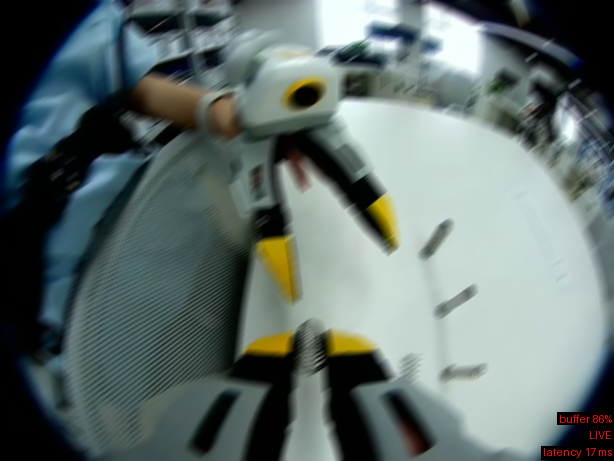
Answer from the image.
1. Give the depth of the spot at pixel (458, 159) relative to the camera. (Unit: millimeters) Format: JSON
{"result_mm": 357}
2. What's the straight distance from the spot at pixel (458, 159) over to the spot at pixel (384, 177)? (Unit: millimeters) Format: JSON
{"result_mm": 235}
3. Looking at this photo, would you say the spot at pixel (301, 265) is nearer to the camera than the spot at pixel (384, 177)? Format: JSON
{"result": true}
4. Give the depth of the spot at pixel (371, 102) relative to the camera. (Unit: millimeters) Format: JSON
{"result_mm": 577}
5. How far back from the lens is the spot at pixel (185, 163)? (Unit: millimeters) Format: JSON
{"result_mm": 215}
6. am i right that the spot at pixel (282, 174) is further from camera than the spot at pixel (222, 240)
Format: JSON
{"result": true}
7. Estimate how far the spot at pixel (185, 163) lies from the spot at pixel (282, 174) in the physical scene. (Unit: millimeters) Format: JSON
{"result_mm": 175}
